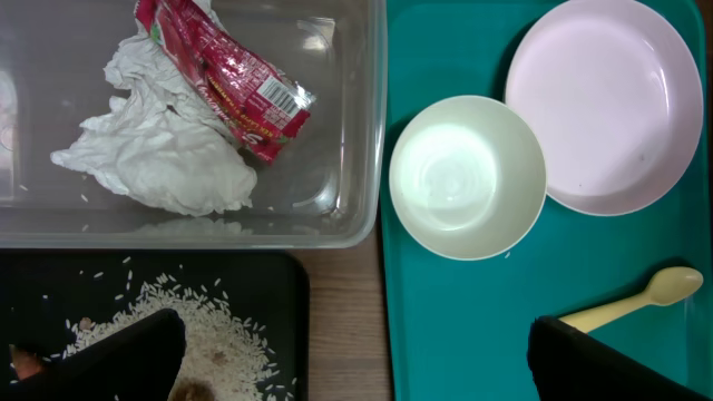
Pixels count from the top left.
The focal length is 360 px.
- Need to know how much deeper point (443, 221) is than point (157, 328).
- 8.7 in
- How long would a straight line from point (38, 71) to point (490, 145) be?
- 13.8 in
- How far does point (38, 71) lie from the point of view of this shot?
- 10.4 in
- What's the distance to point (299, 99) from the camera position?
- 10.7 in
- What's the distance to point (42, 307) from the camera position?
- 10.6 in
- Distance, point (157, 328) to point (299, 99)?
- 8.5 in
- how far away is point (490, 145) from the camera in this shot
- 11.8 in
